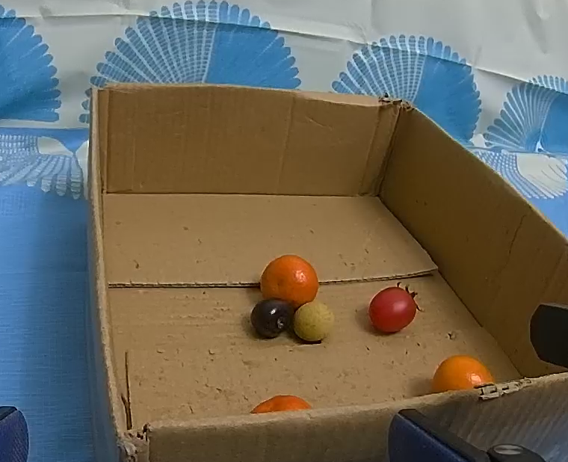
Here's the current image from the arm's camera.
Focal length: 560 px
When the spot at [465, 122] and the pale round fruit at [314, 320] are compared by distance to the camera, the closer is the pale round fruit at [314, 320].
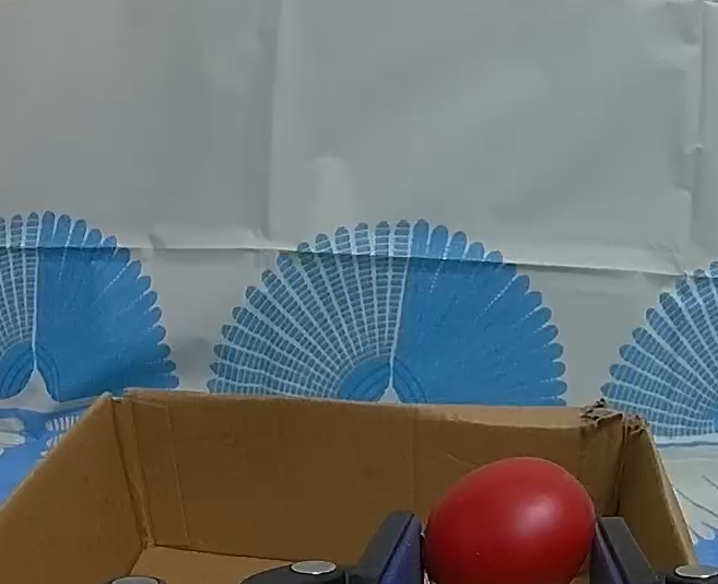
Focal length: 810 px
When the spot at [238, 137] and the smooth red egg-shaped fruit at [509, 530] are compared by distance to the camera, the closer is the smooth red egg-shaped fruit at [509, 530].
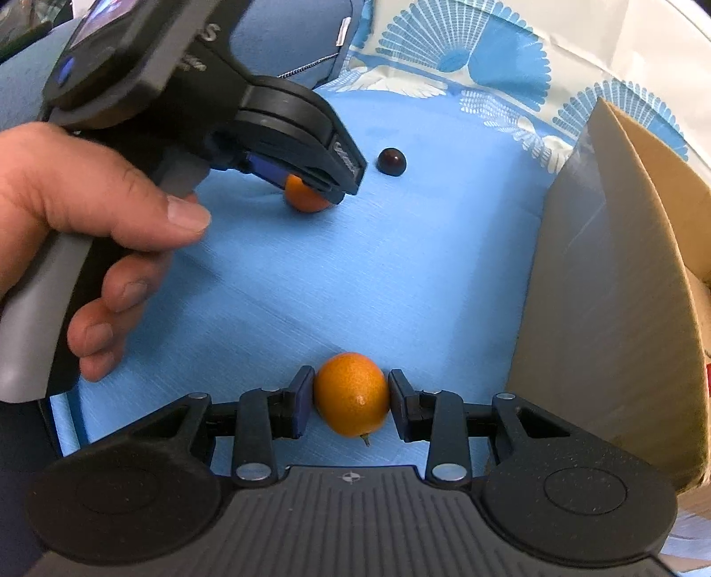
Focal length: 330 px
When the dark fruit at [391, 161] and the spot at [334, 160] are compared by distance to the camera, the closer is the spot at [334, 160].
